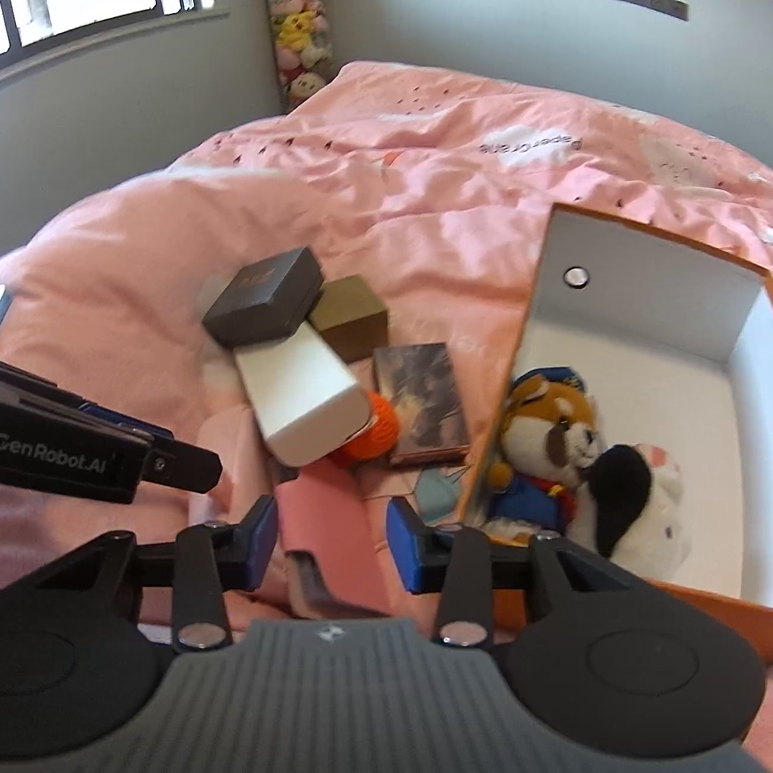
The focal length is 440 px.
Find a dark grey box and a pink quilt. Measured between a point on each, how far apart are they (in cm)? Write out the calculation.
Dark grey box: at (270, 296), depth ≈ 29.4 cm
Pink quilt: at (418, 181), depth ≈ 48.5 cm
Offset in the image plane ≈ 24.4 cm
Depth offset = 48.5 − 29.4 = 19.1 cm
Total distance = √(offset in the image plane² + depth offset²) = √(24.4² + 19.1²) = 31.0 cm
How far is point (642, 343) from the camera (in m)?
0.336
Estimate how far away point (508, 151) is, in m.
0.548
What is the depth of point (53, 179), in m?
0.906
